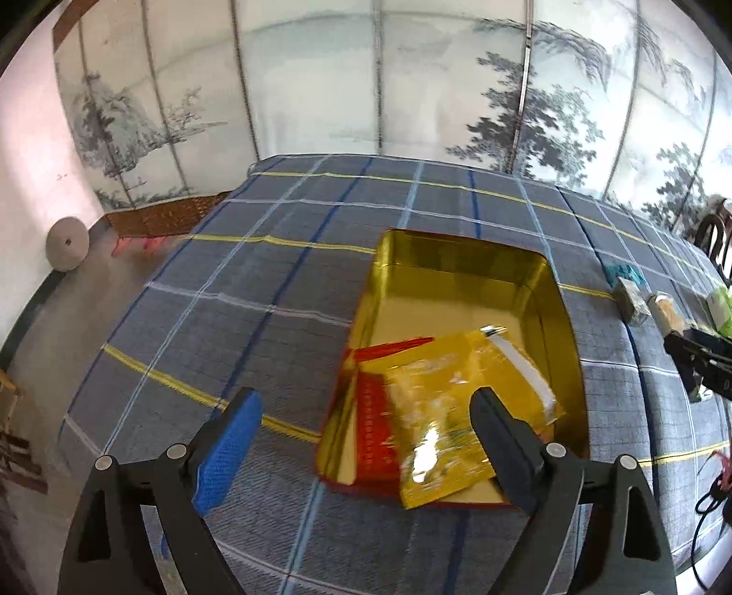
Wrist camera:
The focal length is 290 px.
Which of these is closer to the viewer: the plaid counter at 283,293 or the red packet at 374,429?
Of the two, the plaid counter at 283,293 and the red packet at 374,429, the one nearest the camera is the red packet.

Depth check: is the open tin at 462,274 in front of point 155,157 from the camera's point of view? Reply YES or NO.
YES

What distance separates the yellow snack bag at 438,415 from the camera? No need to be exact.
In camera coordinates, the yellow snack bag at 438,415 has a depth of 15 cm.

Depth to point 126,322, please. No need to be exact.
Point 126,322 is at a depth of 27 cm.

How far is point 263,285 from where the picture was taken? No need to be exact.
The depth of point 263,285 is 31 cm.

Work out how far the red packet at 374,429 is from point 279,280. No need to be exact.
The actual distance between the red packet at 374,429 and point 279,280 is close to 20 cm.

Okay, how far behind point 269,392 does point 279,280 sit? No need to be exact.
The camera's distance to point 279,280 is greater than its distance to point 269,392 by 9 cm.

